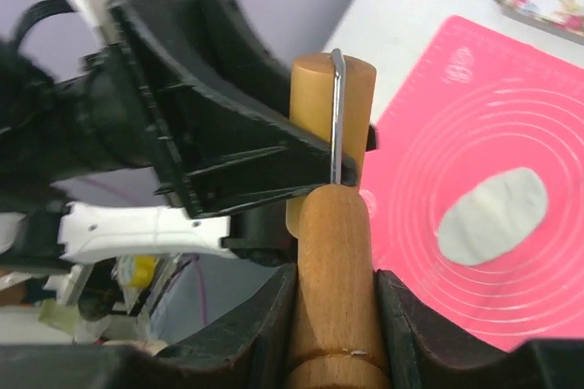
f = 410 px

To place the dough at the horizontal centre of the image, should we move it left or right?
left
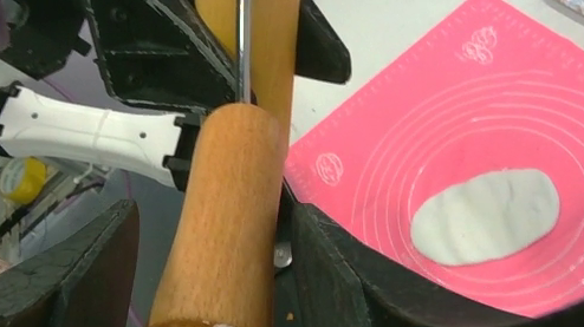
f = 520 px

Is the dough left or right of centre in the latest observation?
right
